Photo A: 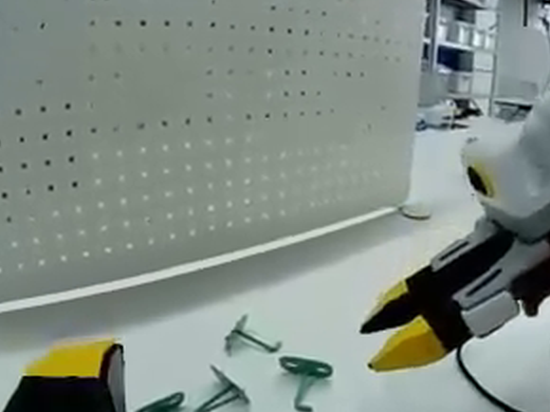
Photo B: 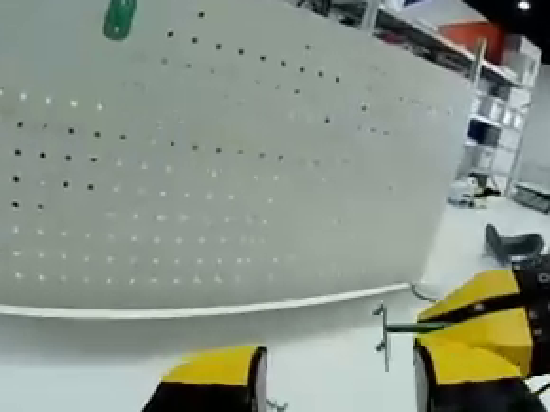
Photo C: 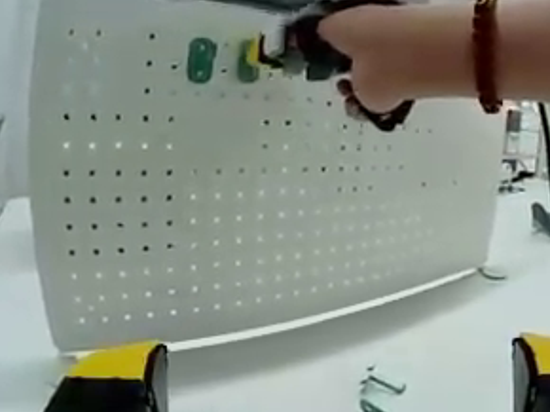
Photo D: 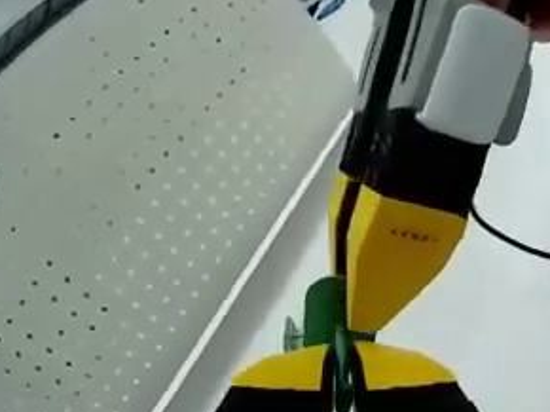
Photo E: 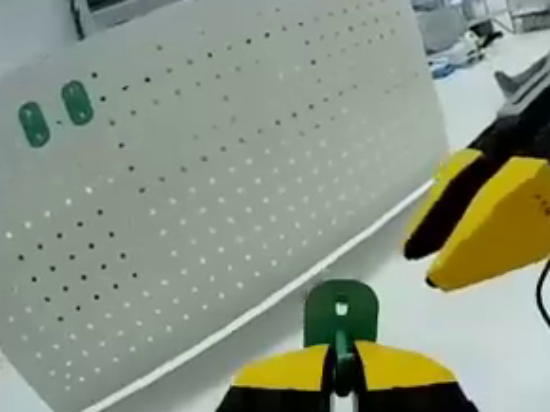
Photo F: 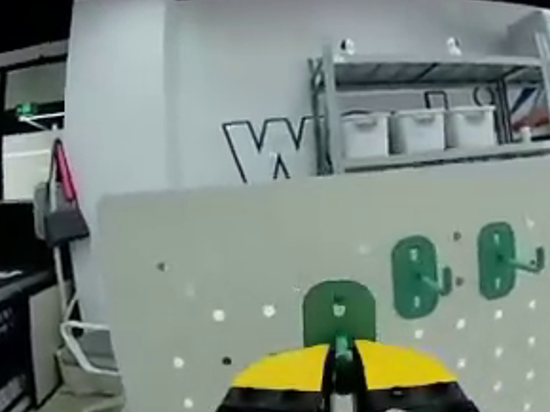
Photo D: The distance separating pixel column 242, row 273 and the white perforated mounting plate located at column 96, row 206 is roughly 20.1 centimetres.
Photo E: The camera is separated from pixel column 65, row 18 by 227.1 centimetres.
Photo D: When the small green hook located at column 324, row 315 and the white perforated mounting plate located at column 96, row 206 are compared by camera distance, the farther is the white perforated mounting plate.
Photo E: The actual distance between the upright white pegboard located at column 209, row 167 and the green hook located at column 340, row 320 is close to 33.7 centimetres.
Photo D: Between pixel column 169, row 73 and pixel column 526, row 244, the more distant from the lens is pixel column 169, row 73.
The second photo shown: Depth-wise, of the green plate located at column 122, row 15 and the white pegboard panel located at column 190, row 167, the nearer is the green plate.
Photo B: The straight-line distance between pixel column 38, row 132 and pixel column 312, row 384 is 36.5 centimetres.
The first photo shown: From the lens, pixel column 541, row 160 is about 19.2 centimetres away.
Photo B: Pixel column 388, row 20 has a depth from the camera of 290.1 centimetres.
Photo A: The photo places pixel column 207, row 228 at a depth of 47.8 centimetres.
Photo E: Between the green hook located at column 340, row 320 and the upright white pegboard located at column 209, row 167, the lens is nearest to the green hook.
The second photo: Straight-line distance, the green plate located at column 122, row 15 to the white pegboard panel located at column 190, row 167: 16.7 centimetres.
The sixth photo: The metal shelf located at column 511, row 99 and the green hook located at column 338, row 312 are 323.0 centimetres apart.
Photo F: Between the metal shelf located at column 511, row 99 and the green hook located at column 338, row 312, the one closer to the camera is the green hook.
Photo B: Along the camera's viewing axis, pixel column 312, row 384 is 39.6 centimetres out.
